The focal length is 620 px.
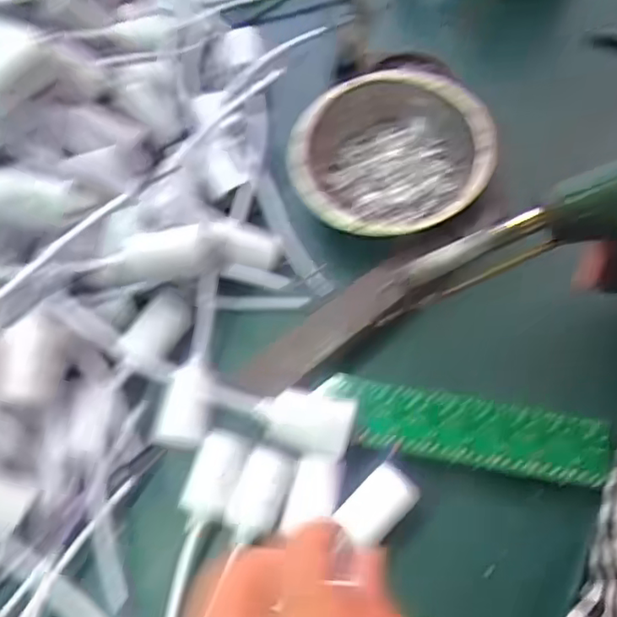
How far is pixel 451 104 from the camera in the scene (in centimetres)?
41.4

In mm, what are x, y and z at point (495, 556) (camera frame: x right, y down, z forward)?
(105, 138, 336)

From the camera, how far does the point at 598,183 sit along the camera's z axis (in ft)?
0.965

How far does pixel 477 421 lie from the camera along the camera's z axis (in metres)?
0.353

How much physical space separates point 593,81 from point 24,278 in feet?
1.606

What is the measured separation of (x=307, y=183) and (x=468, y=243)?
133 millimetres

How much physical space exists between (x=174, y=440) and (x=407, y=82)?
0.278 meters

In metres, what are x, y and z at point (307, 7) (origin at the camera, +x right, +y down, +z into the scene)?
(0.000, -0.237, 0.495)

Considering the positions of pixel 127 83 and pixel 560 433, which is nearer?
pixel 560 433

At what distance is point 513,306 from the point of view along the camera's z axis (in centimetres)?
38.2

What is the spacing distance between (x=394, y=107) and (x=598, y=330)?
0.660 feet

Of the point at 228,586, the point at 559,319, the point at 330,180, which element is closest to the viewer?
the point at 228,586

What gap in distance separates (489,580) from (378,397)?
119mm

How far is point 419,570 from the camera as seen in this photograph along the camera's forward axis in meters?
0.340

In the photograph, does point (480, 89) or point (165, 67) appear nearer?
point (165, 67)

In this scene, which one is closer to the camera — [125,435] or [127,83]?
[125,435]

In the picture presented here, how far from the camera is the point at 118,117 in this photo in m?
0.429

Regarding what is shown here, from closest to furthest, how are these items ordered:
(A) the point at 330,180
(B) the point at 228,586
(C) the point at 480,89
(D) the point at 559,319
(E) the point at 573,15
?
(B) the point at 228,586 < (D) the point at 559,319 < (A) the point at 330,180 < (E) the point at 573,15 < (C) the point at 480,89

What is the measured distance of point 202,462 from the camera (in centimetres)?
35.3

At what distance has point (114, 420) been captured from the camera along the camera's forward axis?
0.372 metres

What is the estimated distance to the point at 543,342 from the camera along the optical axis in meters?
0.395

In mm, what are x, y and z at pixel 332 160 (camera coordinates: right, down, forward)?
(17, -103, 436)

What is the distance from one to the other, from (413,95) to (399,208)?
7.7 centimetres
